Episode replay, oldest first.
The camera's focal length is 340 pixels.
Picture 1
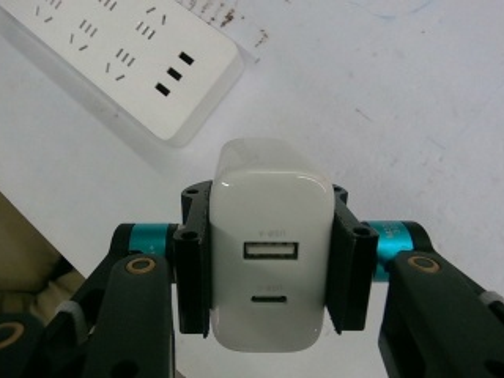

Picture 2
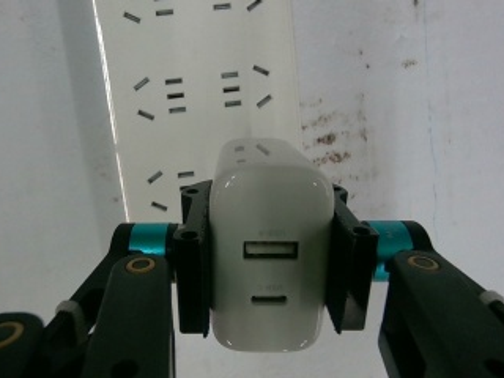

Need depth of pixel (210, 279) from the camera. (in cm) About 8.8 cm from the camera.
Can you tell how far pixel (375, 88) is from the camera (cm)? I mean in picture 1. Around 25.6 cm.
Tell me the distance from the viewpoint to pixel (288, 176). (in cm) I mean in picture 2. Looks like 8.1 cm.
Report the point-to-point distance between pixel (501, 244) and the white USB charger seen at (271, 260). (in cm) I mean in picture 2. About 19.5 cm.
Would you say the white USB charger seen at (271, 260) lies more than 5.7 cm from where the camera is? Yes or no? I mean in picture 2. yes
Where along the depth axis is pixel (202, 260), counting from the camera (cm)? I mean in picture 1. 7.8 cm.
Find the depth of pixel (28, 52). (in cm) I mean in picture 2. About 16.5 cm.
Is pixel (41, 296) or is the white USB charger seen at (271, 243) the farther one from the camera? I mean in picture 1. It would be pixel (41, 296).
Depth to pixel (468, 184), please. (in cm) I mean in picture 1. Approximately 24.5 cm.
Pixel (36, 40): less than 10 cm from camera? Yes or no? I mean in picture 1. no
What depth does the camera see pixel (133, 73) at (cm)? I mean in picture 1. 24.8 cm from the camera.
